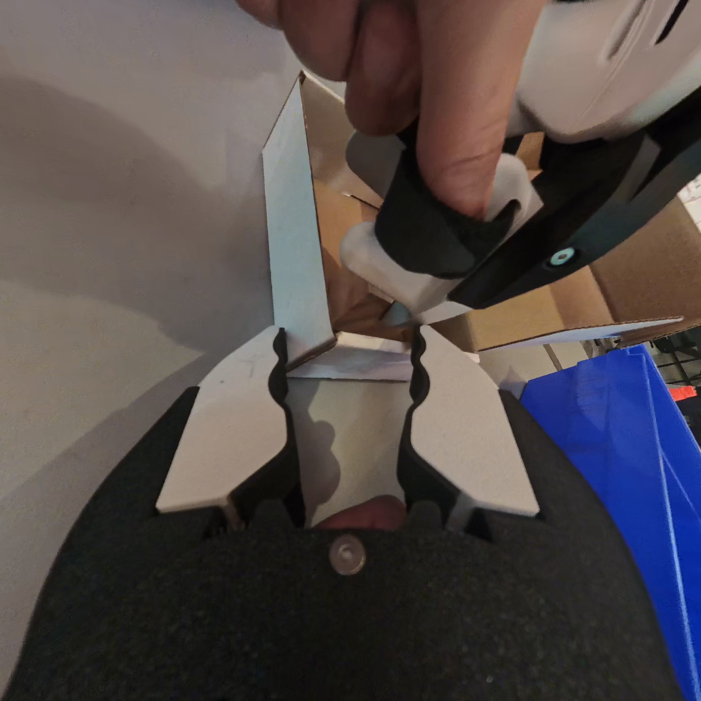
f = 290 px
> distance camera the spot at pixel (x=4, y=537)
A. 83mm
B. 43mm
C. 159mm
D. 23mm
A
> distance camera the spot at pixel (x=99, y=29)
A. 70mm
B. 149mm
B
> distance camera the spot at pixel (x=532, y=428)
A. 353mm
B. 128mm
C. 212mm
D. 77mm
D
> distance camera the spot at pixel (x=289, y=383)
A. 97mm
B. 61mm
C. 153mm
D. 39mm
C
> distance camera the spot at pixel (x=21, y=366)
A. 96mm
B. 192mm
A
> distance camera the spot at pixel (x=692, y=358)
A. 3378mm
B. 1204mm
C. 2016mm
A
